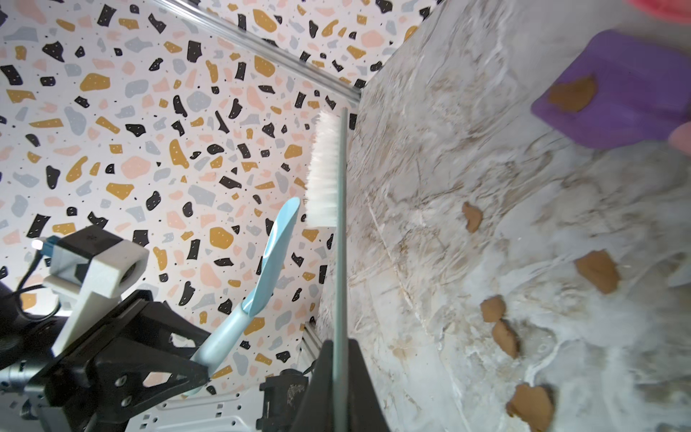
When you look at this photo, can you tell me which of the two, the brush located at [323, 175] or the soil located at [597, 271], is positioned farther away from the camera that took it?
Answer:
soil
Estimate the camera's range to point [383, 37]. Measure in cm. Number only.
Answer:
62.5
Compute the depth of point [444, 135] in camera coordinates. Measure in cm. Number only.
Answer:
37.9
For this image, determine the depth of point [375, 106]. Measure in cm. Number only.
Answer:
65.4
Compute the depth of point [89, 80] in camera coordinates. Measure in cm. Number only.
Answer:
59.2
